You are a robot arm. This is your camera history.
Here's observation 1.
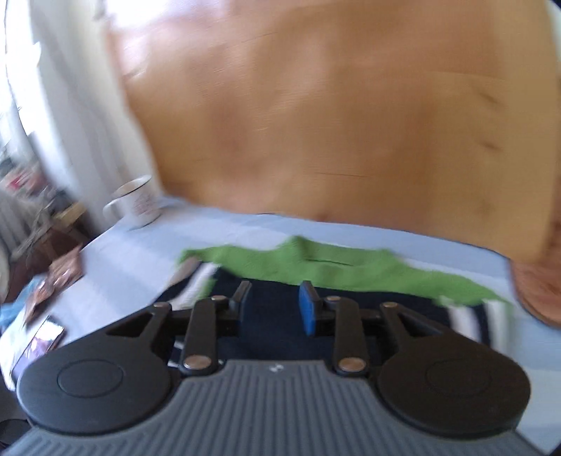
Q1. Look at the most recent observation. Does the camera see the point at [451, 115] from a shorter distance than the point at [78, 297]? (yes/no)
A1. yes

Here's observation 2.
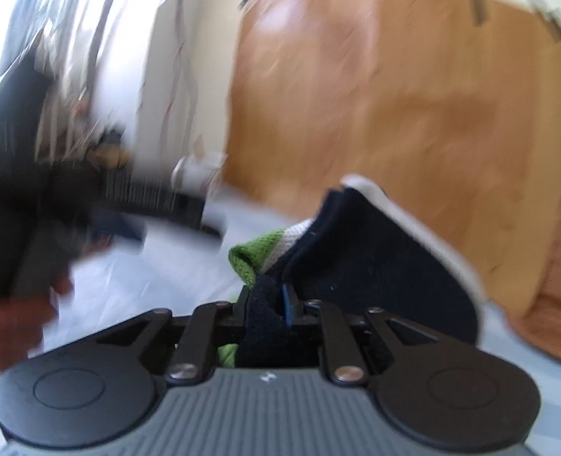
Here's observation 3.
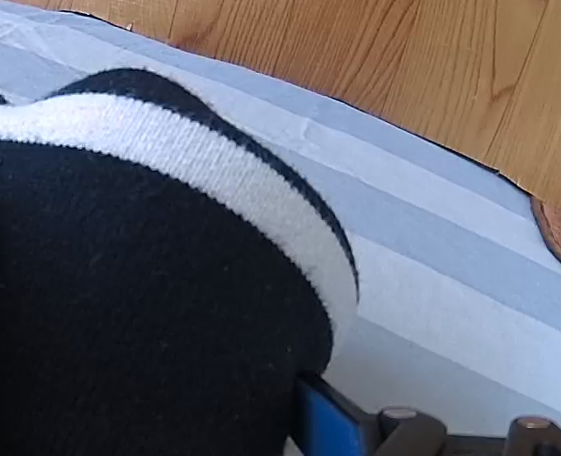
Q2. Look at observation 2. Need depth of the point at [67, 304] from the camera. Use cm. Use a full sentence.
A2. The distance from the camera to the point at [67, 304] is 23.6 cm.

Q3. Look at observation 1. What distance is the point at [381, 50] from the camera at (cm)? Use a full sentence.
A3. The point at [381, 50] has a depth from the camera of 20.3 cm.

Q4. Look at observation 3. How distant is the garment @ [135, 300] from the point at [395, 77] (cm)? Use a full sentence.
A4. distance from the point at [395, 77] to the garment @ [135, 300] is roughly 36.7 cm

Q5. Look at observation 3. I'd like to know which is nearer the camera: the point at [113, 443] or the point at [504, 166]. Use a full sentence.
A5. When the point at [113, 443] and the point at [504, 166] are compared by distance to the camera, the closer is the point at [113, 443].

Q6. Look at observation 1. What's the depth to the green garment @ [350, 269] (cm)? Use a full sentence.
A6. The camera sees the green garment @ [350, 269] at a depth of 26.1 cm.

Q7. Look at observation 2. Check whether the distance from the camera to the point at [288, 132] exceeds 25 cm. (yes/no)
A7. yes

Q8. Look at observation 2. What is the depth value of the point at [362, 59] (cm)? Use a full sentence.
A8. Looking through the camera, the point at [362, 59] is about 43.2 cm away.

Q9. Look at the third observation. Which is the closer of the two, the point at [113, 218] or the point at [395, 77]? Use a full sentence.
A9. Between the point at [395, 77] and the point at [113, 218], the nearer to the camera turns out to be the point at [113, 218].

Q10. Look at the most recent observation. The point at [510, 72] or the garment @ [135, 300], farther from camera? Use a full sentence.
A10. Comparing the point at [510, 72] with the garment @ [135, 300], the object at greater depth is the point at [510, 72].

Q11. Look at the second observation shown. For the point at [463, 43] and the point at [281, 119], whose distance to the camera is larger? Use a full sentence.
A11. From the camera's viewpoint, the farther of the point at [463, 43] and the point at [281, 119] is the point at [281, 119].

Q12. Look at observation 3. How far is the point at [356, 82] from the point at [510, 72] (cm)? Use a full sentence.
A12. The actual distance between the point at [356, 82] and the point at [510, 72] is close to 11.7 cm.

